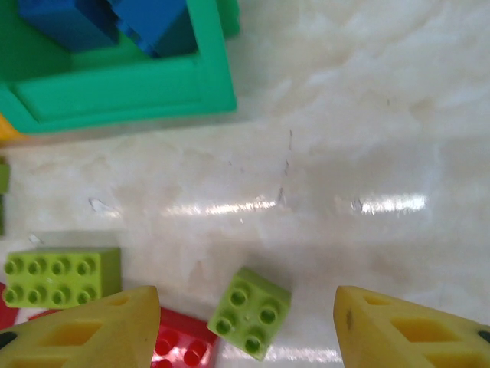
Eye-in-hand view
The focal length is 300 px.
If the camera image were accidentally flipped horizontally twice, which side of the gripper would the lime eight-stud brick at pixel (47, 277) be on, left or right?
left
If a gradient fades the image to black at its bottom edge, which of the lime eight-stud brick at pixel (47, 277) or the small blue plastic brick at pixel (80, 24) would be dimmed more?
the lime eight-stud brick
